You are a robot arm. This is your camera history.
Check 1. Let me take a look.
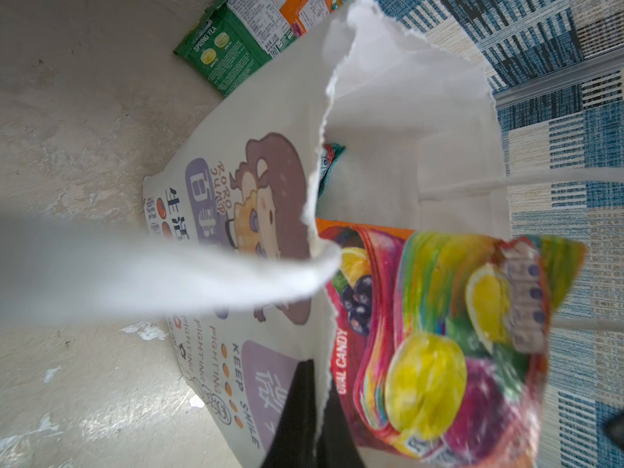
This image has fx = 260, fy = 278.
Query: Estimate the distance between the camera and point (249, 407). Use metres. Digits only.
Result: 0.139
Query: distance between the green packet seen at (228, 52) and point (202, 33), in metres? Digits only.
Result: 0.031
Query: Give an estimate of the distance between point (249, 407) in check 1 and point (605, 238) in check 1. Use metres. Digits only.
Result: 0.812
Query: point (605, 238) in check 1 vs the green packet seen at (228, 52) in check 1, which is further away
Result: point (605, 238) in check 1
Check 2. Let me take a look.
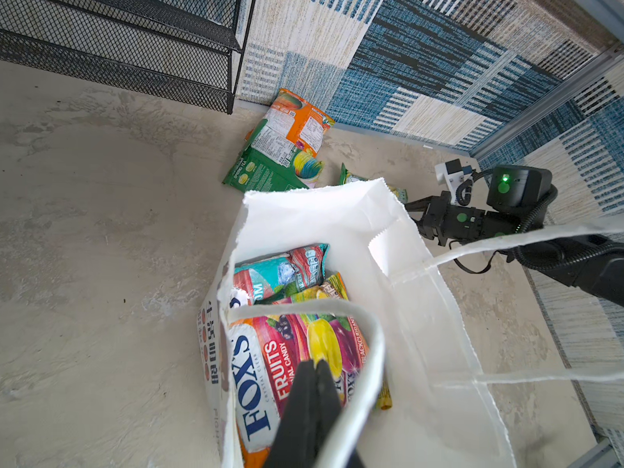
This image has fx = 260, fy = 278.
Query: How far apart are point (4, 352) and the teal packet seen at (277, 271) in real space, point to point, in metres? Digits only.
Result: 0.290
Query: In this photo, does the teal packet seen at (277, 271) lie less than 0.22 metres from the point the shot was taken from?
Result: no
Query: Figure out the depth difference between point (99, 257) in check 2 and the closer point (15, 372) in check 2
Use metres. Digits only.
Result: 0.063
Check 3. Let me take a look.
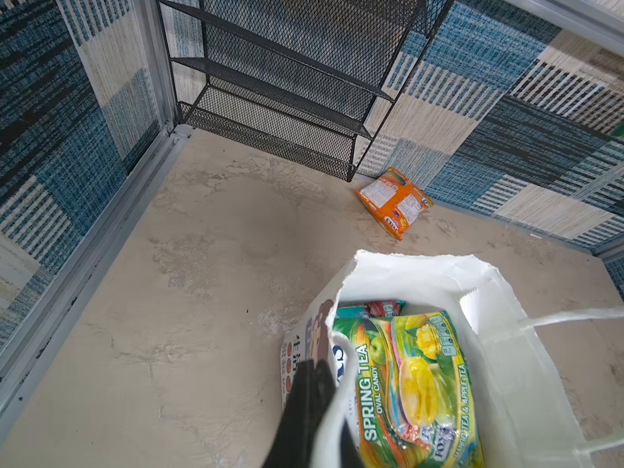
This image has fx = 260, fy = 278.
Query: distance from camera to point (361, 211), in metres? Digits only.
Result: 0.577
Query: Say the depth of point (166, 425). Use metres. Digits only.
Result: 0.326
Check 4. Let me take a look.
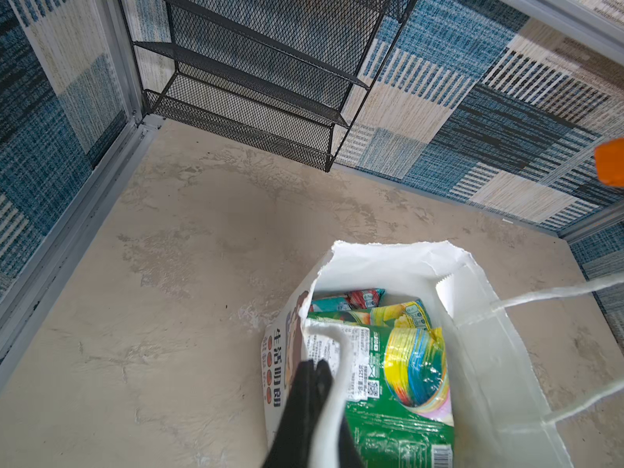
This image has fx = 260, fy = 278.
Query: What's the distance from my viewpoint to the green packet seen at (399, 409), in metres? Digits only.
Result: 0.221
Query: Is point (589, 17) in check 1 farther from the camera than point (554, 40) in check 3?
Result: yes
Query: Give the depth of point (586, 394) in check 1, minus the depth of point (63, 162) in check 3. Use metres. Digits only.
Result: 0.227
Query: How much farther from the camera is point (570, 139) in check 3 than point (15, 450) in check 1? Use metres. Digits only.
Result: 0.316
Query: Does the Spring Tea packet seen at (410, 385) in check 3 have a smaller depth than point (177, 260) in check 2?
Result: yes
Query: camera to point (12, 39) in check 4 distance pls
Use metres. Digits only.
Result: 0.298
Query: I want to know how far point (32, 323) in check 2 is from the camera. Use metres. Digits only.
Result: 0.290
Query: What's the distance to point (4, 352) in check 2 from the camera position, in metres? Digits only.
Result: 0.274
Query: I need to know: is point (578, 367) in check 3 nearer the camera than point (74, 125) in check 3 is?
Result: no
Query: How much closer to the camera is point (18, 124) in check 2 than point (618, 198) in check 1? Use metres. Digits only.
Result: 0.210
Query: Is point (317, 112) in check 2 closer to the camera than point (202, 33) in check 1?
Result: no
